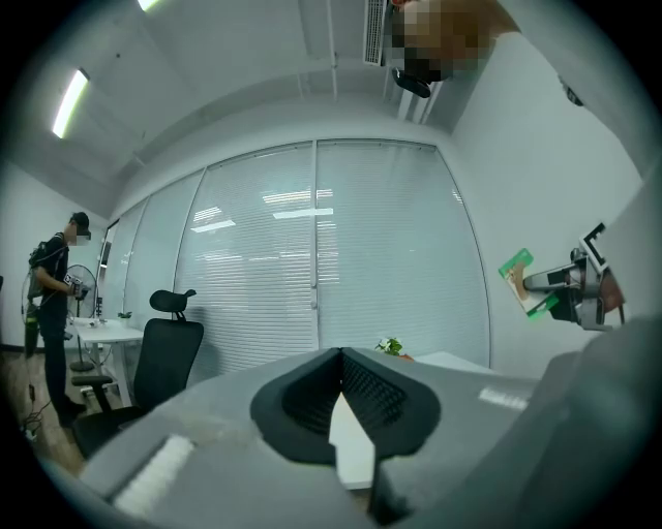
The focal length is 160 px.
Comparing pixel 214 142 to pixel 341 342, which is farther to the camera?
pixel 214 142

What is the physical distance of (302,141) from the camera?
3.401 ft

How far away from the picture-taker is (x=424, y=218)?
88.7 centimetres

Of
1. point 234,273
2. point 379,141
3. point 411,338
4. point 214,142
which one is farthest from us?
point 214,142

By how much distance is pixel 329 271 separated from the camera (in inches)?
33.15

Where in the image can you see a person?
(52,301)

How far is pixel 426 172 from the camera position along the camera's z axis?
96.7 cm

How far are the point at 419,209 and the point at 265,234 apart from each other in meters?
0.99

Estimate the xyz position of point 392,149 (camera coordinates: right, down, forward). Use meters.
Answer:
(0.469, -0.928, 1.026)

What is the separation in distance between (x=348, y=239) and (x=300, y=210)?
0.35 metres

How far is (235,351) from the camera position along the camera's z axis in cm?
76.4

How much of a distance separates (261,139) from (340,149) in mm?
722

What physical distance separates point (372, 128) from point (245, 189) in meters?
1.16

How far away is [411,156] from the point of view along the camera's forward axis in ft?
3.30

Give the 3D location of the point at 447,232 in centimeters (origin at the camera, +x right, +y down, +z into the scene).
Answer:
(73.0, -21.1, 86.1)

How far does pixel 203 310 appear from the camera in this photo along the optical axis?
81.9cm

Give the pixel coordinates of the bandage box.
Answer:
(521, 276)

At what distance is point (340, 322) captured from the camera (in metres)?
0.79

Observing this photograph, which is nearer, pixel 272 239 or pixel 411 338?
pixel 411 338
